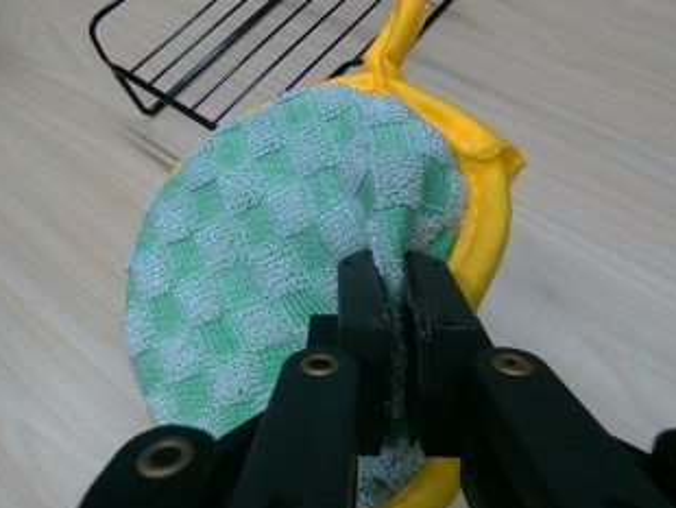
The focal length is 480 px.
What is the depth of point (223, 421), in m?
0.116
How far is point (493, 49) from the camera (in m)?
0.303
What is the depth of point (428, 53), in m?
0.307
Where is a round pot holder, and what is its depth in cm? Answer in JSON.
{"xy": [354, 168], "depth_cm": 11.9}
